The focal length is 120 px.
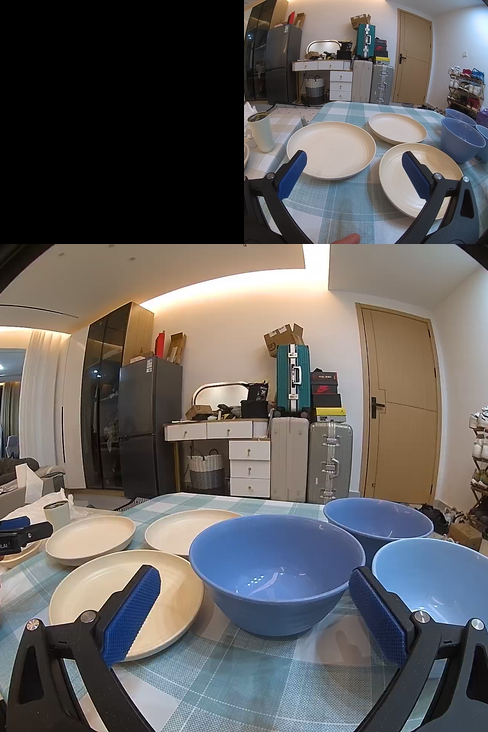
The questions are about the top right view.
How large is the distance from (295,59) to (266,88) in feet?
2.920

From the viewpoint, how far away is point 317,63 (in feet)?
5.878

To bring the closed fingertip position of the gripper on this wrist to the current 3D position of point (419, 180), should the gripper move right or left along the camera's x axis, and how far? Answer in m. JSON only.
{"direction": "right", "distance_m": 0.057}

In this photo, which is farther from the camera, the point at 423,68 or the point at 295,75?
the point at 423,68

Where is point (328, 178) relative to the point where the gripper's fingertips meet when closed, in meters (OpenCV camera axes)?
(-0.053, 0.076, 0.057)

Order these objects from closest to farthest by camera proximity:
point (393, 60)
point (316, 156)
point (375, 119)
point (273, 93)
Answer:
1. point (316, 156)
2. point (375, 119)
3. point (273, 93)
4. point (393, 60)

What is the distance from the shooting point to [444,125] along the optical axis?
0.987 ft

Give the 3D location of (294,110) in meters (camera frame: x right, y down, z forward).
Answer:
(-1.315, -0.211, 1.831)

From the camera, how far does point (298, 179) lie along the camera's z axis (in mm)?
196

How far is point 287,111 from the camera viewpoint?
68.96 inches

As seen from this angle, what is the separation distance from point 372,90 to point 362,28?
1255mm

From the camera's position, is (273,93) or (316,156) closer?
(316,156)

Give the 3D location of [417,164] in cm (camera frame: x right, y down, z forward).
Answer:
(4.4, 3.6, 8.7)

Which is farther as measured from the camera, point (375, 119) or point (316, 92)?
point (316, 92)

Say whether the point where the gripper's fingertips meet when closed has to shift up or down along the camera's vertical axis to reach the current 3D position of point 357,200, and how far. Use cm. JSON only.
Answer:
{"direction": "down", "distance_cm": 12.0}

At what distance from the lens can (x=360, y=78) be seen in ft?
6.692

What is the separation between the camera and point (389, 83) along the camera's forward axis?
212.4cm

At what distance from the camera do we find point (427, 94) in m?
2.927

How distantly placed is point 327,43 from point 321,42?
148 millimetres

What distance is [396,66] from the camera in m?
2.476

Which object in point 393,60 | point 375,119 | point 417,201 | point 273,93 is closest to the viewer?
point 417,201

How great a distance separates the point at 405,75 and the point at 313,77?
2183 mm

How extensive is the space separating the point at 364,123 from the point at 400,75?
2.559m

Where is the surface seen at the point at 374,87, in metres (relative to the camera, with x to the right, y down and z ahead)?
(0.170, -0.663, 2.123)

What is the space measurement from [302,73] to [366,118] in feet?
7.669

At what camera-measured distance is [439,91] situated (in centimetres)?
247.6

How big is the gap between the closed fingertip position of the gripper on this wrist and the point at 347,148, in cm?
19.7
